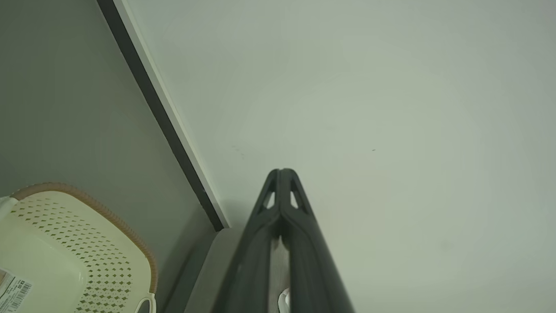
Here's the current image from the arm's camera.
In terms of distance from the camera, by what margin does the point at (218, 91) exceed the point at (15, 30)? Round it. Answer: 0.23m
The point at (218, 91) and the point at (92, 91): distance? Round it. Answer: 0.27m
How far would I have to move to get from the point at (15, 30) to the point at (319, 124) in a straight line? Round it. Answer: 0.61m
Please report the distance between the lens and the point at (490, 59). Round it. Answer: 0.50m
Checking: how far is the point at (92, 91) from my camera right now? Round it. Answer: 0.52m
